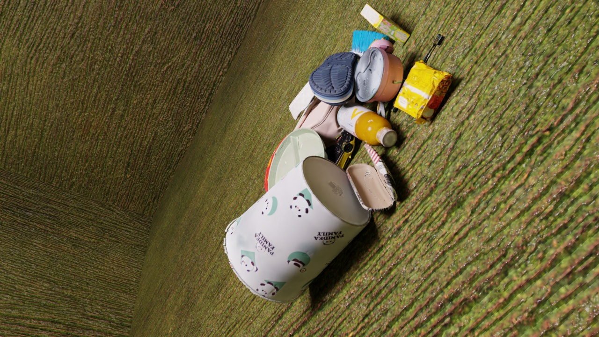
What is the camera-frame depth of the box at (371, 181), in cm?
86.8
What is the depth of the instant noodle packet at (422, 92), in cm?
85.4
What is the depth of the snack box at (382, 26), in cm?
105.6
